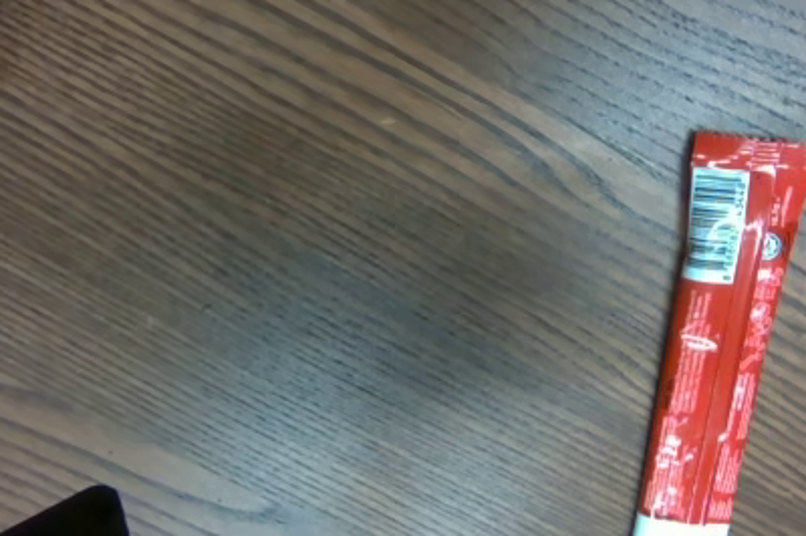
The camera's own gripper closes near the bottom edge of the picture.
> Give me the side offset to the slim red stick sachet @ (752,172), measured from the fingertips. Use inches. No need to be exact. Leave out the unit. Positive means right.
3
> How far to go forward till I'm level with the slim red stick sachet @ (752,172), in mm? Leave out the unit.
113
